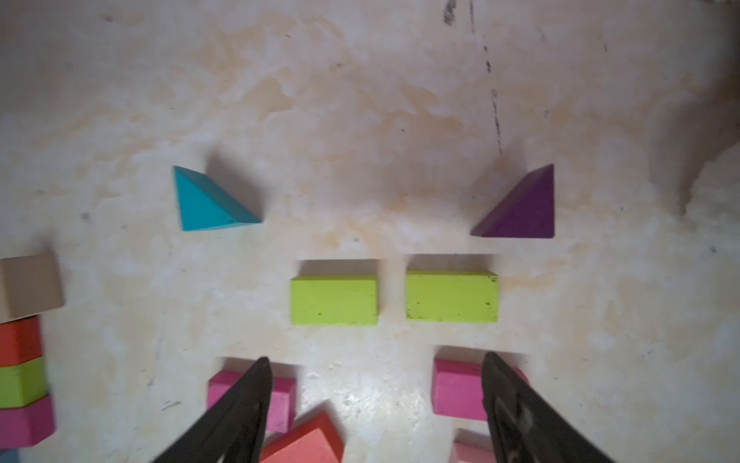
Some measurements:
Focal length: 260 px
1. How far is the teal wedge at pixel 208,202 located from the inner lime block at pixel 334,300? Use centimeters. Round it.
10 cm.
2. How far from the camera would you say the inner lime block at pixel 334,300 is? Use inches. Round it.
7 in.
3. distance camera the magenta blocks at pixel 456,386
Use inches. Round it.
7 in.
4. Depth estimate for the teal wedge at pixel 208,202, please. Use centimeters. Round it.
17 cm.
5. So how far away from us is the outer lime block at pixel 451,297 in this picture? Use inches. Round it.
7 in.
